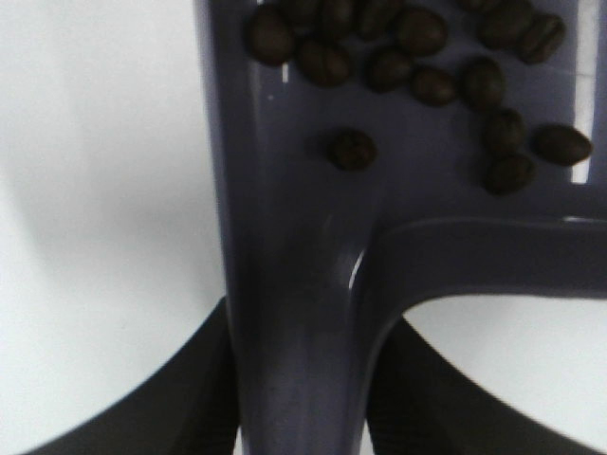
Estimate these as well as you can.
Q1. The spot at pixel x=432, y=366 or the spot at pixel x=175, y=92, farther from camera?
A1. spot at pixel x=175, y=92

Q2. Is the spot at pixel x=442, y=334 further away from the camera than the spot at pixel x=18, y=45? (Y/N)
A2. Y

Q3. What's the camera's distance to the spot at pixel x=156, y=142 in cm?
A3. 11.1

Q4. Please tell me whether the spot at pixel x=533, y=315 or the spot at pixel x=51, y=394 is farther from the camera.
A4. spot at pixel x=51, y=394

Q5. how far the spot at pixel x=533, y=315 from the spot at pixel x=18, y=45
(Unit: cm)
A5. 14.4

